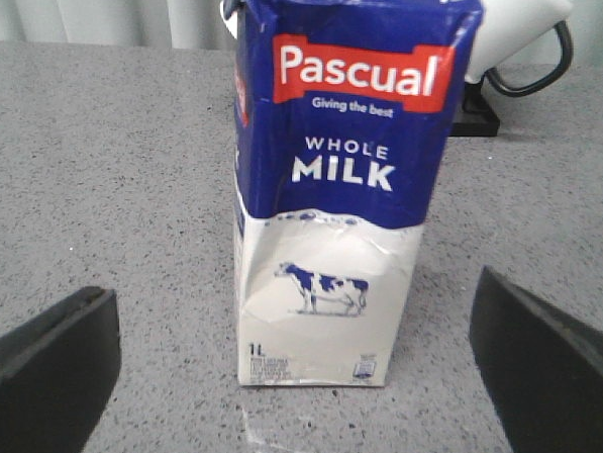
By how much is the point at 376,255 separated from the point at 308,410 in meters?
0.100

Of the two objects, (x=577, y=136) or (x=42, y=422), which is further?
(x=577, y=136)

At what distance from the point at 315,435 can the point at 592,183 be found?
31.0 centimetres

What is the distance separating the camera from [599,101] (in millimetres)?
513

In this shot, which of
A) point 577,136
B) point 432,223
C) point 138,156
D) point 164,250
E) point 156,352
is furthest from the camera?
point 577,136

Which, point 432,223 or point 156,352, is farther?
point 432,223

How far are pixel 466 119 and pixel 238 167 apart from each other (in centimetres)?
32.1

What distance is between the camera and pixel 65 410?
0.077 m

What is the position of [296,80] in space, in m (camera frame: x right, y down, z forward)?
(-0.002, -0.046, 0.153)

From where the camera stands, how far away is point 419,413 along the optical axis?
253mm

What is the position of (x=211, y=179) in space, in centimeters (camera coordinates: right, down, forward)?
(-7.1, -3.7, 38.6)

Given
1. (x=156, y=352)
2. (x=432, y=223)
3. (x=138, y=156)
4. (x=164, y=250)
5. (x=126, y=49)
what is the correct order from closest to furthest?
1. (x=156, y=352)
2. (x=164, y=250)
3. (x=432, y=223)
4. (x=138, y=156)
5. (x=126, y=49)

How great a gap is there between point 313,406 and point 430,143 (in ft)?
0.495

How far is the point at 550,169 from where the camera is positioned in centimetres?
41.8

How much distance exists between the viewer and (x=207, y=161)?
40.4 cm

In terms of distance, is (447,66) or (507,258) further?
(507,258)

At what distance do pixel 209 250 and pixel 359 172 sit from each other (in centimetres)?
17.9

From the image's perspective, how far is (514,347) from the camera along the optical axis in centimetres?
8.7

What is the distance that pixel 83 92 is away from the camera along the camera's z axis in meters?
0.477

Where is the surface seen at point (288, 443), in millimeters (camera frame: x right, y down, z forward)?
(-6, 101, 238)

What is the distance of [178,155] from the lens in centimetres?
40.8

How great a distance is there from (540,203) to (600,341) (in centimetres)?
34.0

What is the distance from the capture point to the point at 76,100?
18.32 inches
